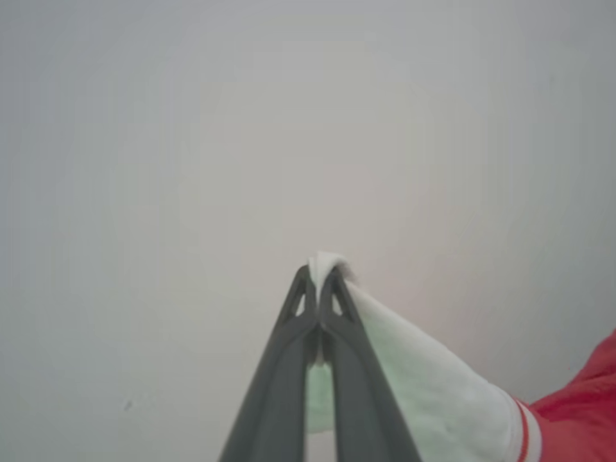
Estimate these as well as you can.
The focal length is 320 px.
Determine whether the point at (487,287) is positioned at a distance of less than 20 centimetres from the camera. No
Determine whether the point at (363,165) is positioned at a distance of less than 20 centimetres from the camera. No
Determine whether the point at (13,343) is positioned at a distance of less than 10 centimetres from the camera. No
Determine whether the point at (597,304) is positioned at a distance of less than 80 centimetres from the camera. Yes
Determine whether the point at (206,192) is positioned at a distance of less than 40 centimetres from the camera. Yes
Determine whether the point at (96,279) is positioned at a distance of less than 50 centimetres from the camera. Yes
